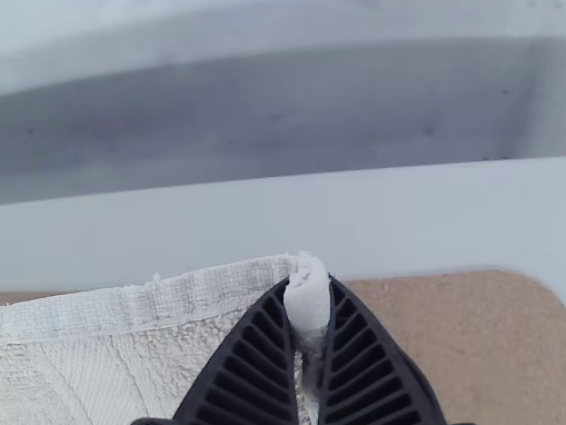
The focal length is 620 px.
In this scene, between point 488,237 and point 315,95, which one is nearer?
point 488,237

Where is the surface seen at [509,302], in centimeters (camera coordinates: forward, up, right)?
(25.2, -3.9, 9.9)

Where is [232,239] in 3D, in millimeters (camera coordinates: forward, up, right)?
(293, -13, -24)

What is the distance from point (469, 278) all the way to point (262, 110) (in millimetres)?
472

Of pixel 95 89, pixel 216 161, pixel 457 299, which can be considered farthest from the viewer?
pixel 216 161

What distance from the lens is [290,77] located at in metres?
0.647

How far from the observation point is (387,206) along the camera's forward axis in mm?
290

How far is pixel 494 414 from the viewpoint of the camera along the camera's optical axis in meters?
0.228

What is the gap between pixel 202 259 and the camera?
290 mm

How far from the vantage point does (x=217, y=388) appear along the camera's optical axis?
0.110m

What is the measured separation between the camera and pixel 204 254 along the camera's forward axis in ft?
0.955

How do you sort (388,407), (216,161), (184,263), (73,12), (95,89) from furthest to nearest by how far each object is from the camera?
1. (216,161)
2. (95,89)
3. (73,12)
4. (184,263)
5. (388,407)

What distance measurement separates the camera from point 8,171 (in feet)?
2.615

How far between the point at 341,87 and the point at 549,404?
1.594ft

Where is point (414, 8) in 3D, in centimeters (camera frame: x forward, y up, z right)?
(54.4, 19.5, 12.3)

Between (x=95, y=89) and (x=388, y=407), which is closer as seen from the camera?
(x=388, y=407)

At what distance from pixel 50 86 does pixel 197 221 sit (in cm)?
45.6

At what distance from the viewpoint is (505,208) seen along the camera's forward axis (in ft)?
0.918

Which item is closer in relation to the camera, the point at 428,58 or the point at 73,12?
the point at 73,12

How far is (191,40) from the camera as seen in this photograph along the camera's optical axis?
1.970ft

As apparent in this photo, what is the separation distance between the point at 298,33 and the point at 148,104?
20.8cm

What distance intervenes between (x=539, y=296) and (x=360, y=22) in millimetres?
390

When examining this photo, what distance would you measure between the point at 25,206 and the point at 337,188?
17.6 centimetres
